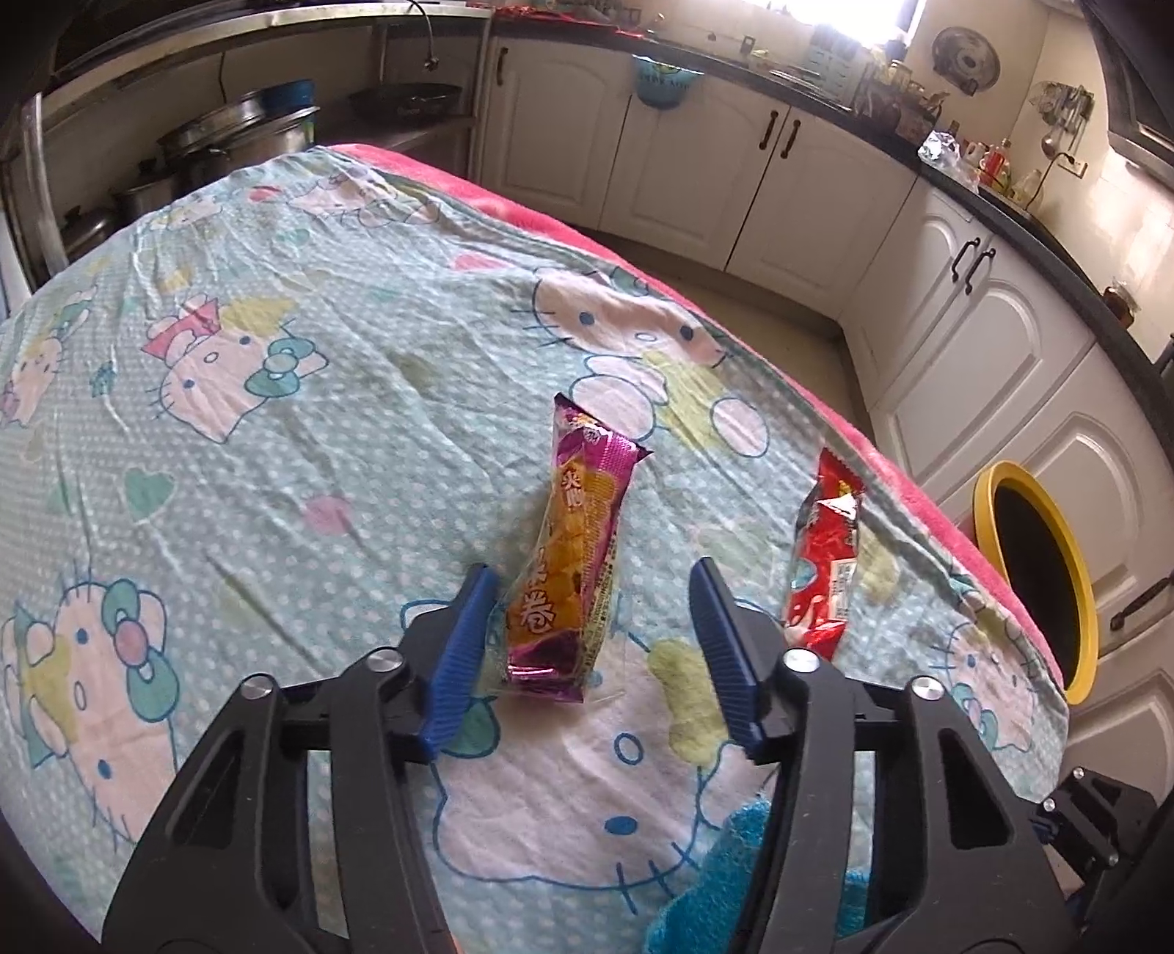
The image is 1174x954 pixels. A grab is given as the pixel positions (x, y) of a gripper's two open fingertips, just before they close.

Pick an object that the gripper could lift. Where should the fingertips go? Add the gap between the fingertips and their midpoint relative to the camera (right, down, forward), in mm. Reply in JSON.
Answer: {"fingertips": [[494, 532], [650, 565]], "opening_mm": 46, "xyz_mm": [-4, 23, 127]}

